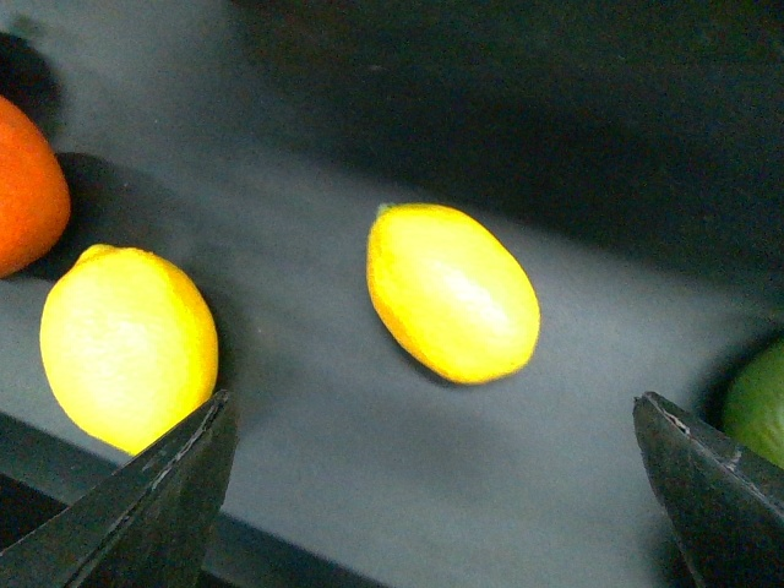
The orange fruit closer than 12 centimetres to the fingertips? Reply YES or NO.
NO

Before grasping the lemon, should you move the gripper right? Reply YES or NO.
YES

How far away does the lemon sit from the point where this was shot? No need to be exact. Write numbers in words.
nineteen centimetres

